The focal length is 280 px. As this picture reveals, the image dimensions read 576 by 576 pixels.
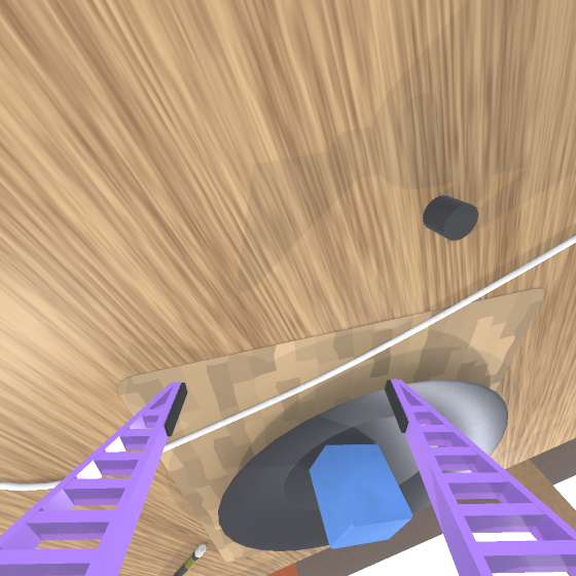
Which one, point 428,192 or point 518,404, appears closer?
point 428,192

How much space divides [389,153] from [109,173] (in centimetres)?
11.1

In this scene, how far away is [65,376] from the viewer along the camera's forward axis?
5.68 inches

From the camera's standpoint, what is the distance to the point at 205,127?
0.334 feet

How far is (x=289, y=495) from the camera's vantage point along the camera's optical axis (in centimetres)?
26.2

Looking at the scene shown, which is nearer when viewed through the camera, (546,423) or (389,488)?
(389,488)

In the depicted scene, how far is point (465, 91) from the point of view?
0.378 feet

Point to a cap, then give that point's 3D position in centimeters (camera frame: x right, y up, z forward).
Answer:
(451,217), at (7.3, 3.2, 12.7)

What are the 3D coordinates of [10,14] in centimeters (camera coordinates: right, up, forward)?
(-7.6, 7.5, 7.8)

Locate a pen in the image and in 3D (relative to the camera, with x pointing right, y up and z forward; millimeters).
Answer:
(190, 561), at (-98, -275, 285)

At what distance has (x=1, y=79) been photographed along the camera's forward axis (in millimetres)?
84

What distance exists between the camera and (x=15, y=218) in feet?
0.340

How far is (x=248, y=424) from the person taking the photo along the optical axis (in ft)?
0.650

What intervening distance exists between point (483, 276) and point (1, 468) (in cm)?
31.1

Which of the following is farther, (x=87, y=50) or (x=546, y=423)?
(x=546, y=423)

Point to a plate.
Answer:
[282, 469]

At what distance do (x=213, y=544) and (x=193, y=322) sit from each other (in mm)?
289

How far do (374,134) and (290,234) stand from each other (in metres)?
0.053

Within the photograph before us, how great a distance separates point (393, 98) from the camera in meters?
0.111

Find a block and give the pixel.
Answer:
(357, 495)

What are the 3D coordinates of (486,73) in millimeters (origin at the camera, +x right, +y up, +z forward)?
(79, 86, 114)
